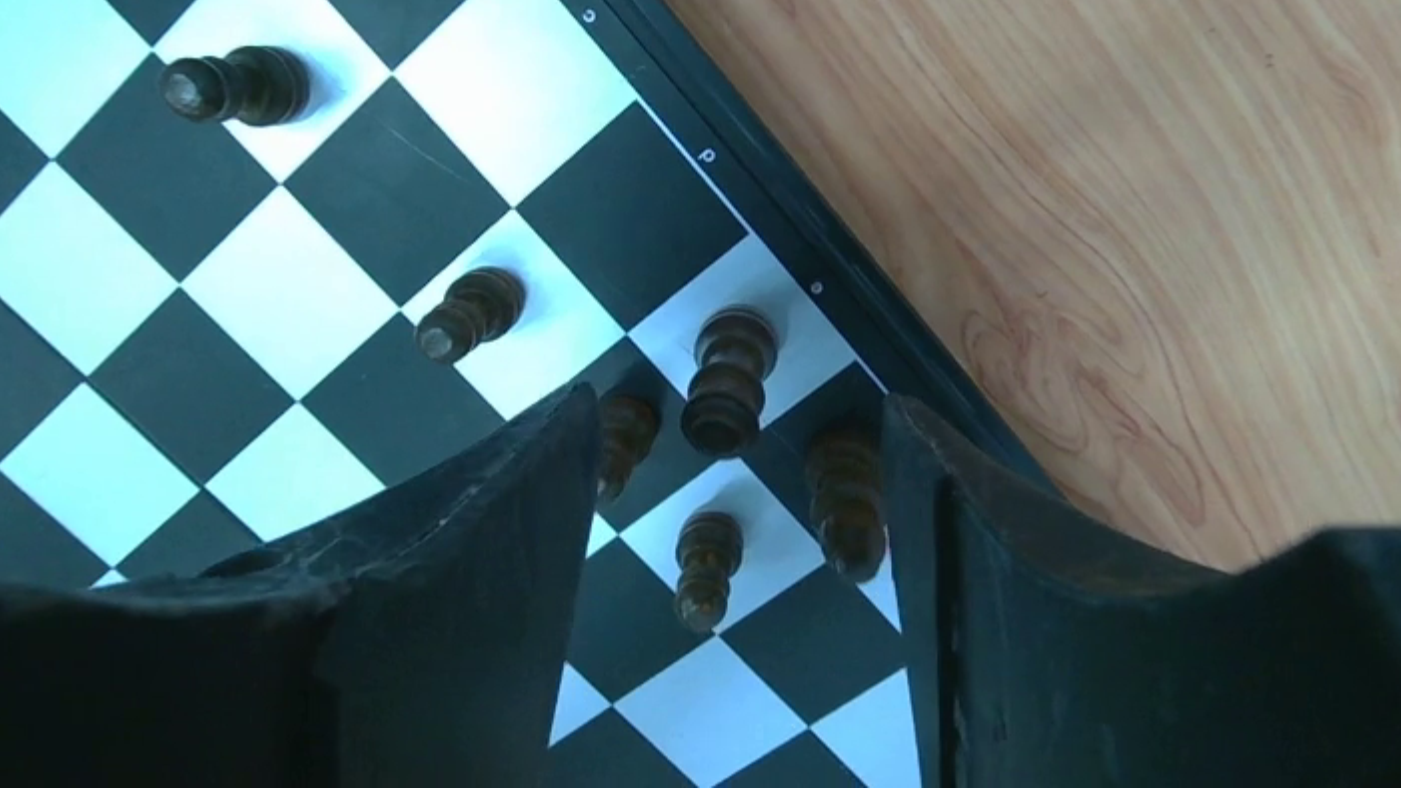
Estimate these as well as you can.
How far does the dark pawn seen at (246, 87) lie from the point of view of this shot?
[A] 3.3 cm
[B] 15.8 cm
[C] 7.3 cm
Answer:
B
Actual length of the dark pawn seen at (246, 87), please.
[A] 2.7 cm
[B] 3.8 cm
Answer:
A
